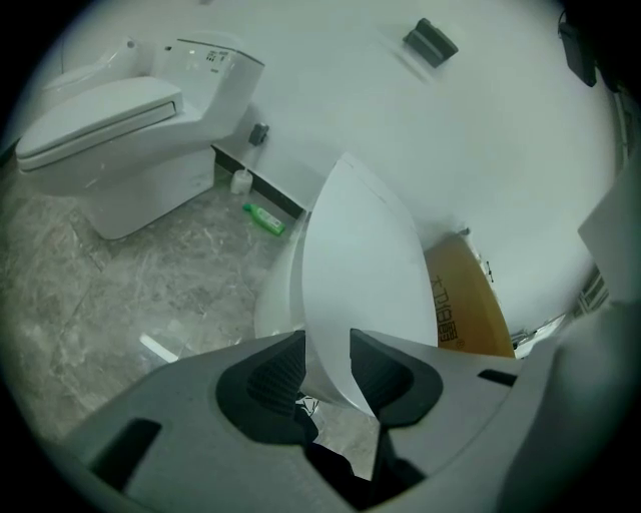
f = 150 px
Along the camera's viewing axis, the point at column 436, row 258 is 29.6 inches out.
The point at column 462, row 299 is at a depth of 20.4 inches.
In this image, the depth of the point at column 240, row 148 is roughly 25.3 inches.
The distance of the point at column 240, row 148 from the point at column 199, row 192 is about 12.4 inches.
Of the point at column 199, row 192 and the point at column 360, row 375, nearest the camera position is the point at column 360, row 375.
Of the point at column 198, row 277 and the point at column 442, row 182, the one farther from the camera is the point at column 442, row 182.
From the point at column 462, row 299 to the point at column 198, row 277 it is 41.4 inches.
